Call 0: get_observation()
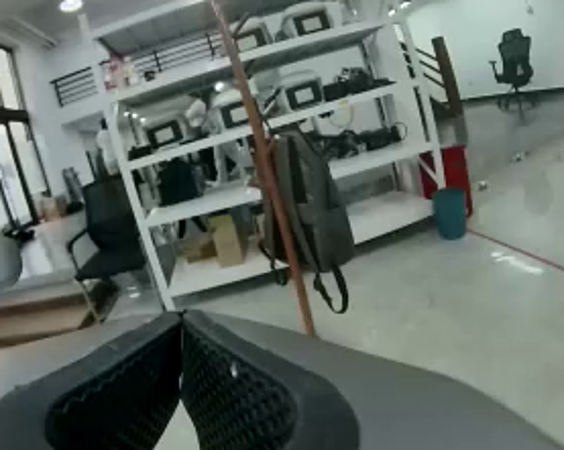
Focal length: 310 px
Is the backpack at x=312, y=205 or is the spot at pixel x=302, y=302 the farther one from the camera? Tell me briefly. The spot at pixel x=302, y=302 is the farther one.
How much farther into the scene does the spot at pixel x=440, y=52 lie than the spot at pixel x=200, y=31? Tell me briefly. It's 2.45 metres farther away.
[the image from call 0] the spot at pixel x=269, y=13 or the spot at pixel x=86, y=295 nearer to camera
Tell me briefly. The spot at pixel x=86, y=295, it seems.
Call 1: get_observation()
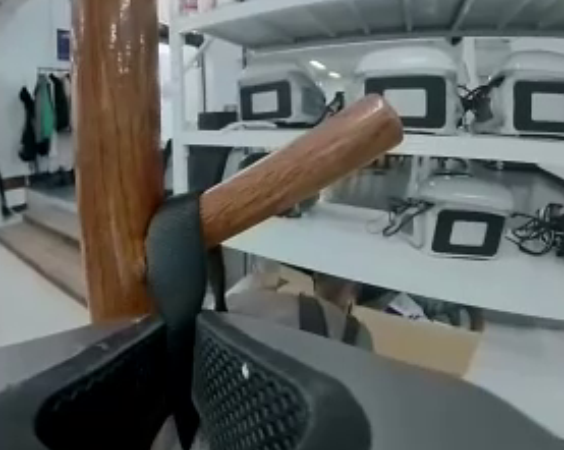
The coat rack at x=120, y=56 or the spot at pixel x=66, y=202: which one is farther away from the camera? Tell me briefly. The spot at pixel x=66, y=202 is further.
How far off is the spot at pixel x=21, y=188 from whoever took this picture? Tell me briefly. I'd say 2.86 metres.
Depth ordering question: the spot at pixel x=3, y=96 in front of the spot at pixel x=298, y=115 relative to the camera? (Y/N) N
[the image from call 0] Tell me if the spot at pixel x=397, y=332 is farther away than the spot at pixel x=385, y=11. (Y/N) N
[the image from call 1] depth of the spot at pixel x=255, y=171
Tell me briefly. Depth: 0.10 metres.
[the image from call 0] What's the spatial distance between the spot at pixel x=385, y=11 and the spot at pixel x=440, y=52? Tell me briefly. My estimate is 3.35 metres.
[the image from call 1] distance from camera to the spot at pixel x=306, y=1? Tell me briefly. Estimated at 0.75 metres.
